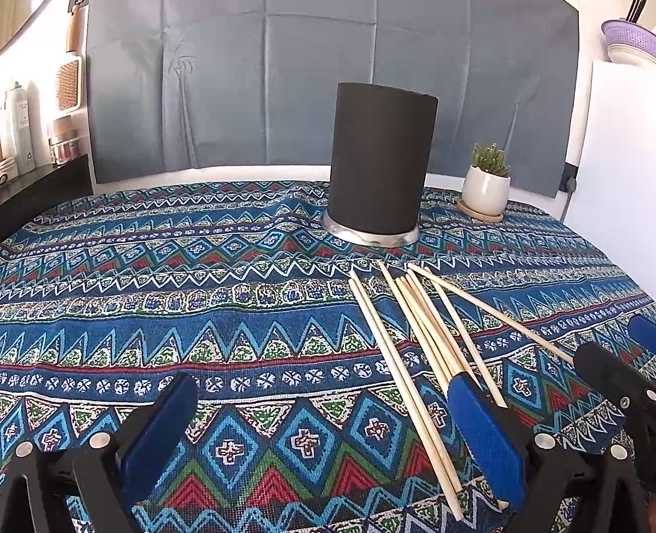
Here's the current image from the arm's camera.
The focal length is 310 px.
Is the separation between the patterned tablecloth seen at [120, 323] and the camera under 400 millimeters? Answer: yes
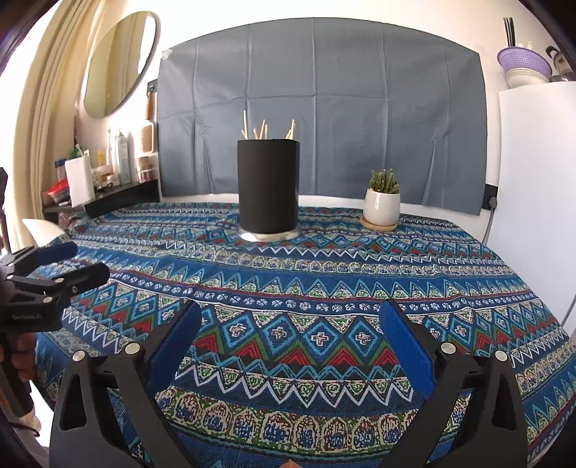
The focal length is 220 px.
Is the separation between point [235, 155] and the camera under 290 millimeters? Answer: no
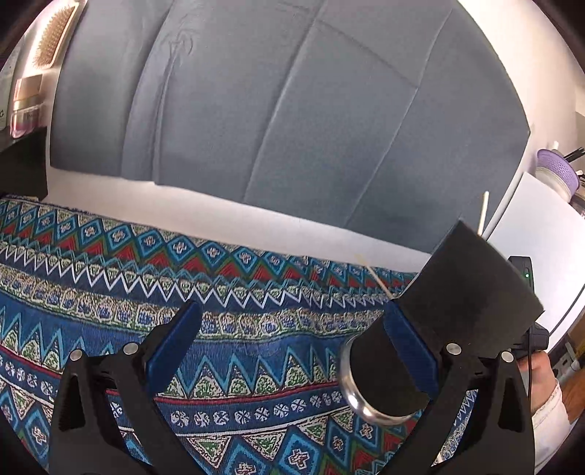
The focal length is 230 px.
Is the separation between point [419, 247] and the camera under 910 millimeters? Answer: yes
